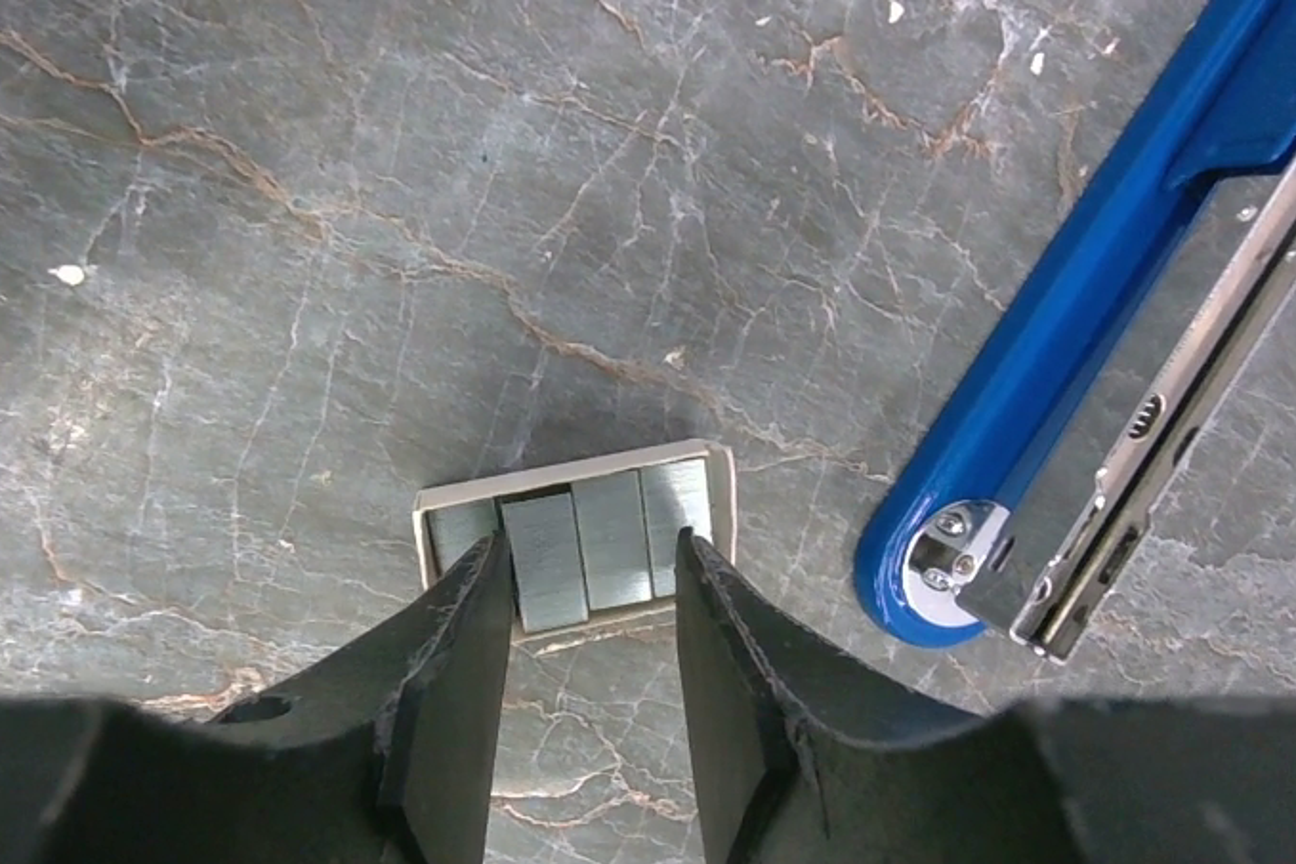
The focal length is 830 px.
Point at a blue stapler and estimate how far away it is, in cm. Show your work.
Pixel: (1275, 105)
Opposite edges: (1046, 251), (1237, 373)
Size in pixels = sqrt((1237 - 1046)**2 + (373 - 251)**2) = 227 px
Actual size ~ 4.0 cm
Distance from the camera = focal length * actual size / size in pixels = 830 * 4.0 / 227 = 14.6 cm
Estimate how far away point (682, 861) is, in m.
0.190
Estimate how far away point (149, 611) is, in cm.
15.3
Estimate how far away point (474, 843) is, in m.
0.103
